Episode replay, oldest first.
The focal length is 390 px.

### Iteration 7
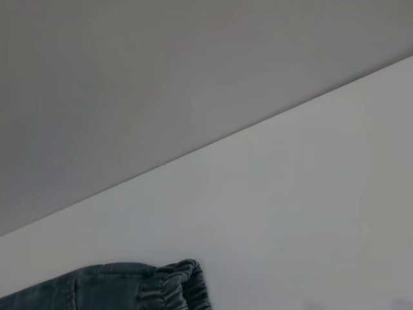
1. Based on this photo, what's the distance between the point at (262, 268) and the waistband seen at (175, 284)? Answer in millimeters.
72 millimetres

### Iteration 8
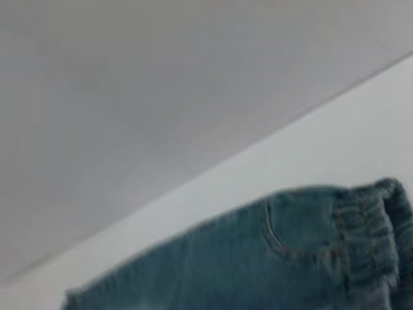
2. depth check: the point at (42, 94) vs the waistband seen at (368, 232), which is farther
The point at (42, 94)
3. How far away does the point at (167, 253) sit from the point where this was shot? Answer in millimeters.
464 millimetres
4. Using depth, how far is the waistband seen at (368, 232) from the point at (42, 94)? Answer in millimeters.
346 millimetres
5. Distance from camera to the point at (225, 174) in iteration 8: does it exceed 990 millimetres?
No
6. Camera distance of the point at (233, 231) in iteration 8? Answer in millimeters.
404 millimetres

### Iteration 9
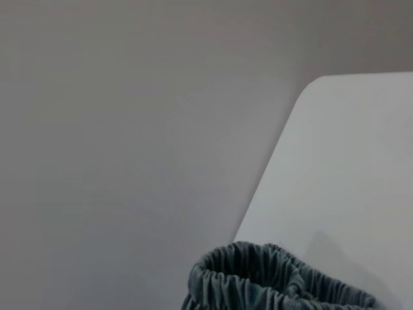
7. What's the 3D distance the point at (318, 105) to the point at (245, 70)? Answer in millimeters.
74 millimetres
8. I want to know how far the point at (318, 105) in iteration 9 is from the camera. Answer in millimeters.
348 millimetres

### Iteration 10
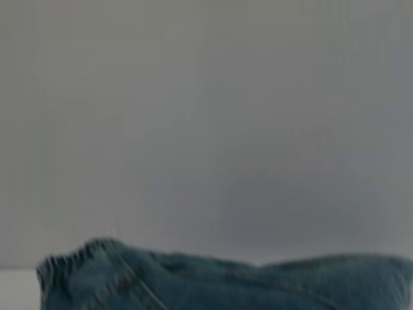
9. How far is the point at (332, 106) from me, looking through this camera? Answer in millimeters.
346 millimetres
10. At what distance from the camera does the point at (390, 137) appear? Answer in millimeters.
337 millimetres
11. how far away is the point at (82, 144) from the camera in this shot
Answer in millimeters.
451 millimetres
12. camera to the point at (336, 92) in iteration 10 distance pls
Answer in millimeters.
342 millimetres
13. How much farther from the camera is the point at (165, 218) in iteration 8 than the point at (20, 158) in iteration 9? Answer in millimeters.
234 millimetres
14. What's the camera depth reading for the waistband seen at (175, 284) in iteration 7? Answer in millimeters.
308 millimetres
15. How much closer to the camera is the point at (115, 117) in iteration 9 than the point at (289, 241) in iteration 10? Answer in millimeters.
85 millimetres
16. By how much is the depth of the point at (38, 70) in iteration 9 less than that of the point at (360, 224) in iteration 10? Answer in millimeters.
82 millimetres
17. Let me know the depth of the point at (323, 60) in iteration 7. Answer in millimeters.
381 millimetres
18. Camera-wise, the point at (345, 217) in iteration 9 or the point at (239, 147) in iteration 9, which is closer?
The point at (345, 217) in iteration 9
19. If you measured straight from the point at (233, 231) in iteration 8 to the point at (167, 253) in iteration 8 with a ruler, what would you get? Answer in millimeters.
103 millimetres
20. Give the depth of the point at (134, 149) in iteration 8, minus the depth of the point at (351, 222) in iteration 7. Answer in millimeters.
176 millimetres
